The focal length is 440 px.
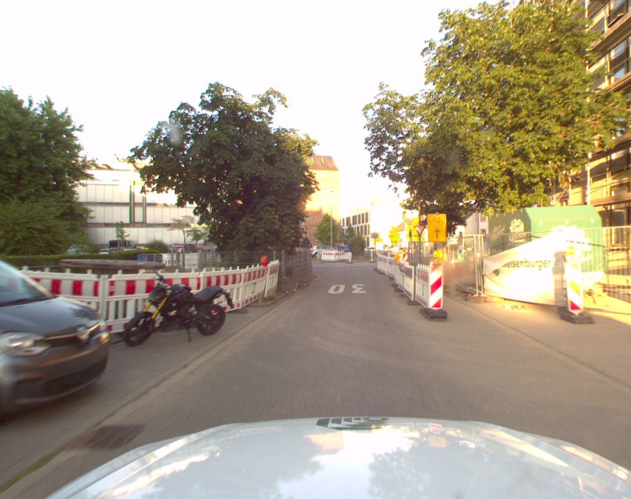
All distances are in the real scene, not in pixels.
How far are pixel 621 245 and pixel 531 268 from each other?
839 cm

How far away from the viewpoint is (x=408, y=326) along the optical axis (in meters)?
8.65

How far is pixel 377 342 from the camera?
714 centimetres

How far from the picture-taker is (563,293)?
389 inches

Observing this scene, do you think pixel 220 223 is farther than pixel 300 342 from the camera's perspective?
Yes

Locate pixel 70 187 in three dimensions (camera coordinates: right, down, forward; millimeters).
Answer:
(-15878, -4023, 30307)

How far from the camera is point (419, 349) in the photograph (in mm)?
6639

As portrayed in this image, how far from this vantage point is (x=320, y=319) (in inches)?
392

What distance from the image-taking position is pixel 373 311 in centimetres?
1078

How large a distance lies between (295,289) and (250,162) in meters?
5.16

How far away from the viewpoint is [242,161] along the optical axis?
1641 centimetres

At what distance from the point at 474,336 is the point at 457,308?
399 centimetres

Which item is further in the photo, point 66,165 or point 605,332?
point 66,165

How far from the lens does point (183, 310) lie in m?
7.96

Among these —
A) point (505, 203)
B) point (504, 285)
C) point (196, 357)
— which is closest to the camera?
point (196, 357)

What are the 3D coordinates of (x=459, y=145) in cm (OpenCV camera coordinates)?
(435, -304, 1284)

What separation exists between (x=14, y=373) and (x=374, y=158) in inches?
585

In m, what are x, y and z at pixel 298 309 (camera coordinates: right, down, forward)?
(-0.39, 1.57, 11.79)

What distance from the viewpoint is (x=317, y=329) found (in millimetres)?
8748

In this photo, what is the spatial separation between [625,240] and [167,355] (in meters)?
17.2

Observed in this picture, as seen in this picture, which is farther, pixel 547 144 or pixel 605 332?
pixel 547 144

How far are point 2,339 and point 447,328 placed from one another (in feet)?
22.8

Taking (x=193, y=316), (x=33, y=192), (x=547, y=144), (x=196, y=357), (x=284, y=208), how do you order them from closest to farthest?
(x=196, y=357) → (x=193, y=316) → (x=547, y=144) → (x=284, y=208) → (x=33, y=192)
